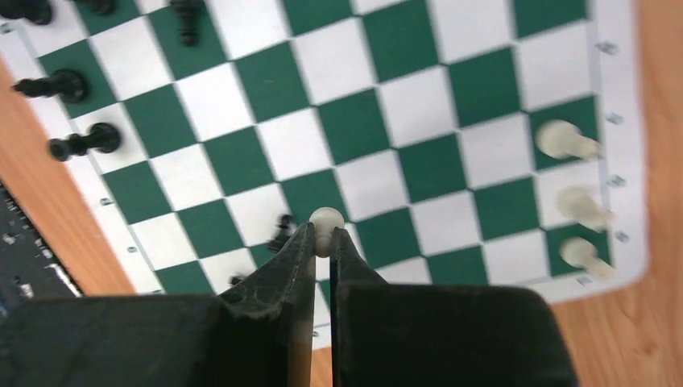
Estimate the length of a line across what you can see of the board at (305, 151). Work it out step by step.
Physical span ≈ 31.1 cm
Endpoints: (117, 151), (643, 151)
Apparent span = 643 − 117 = 526 px
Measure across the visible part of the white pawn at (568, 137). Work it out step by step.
Physical span ≈ 1.8 cm
Endpoints: (567, 156), (569, 122)
Apparent span = √((569 − 567)² + (156 − 122)²) = 34 px
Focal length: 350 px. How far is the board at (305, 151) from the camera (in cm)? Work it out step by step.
Depth = focal length × physical span / apparent span = 350 × 31.1 / 526 = 20.7 cm
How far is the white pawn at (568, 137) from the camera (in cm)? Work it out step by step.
Depth = focal length × physical span / apparent span = 350 × 1.8 / 34 = 18.5 cm
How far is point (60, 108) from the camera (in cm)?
20.9
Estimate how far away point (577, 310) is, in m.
0.230
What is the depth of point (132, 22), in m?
0.189
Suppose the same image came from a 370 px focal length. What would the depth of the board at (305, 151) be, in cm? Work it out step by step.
Depth = focal length × physical span / apparent span = 370 × 31.1 / 526 = 21.9 cm
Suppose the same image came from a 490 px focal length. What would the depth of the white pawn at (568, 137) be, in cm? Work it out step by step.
Depth = focal length × physical span / apparent span = 490 × 1.8 / 34 = 25.9 cm
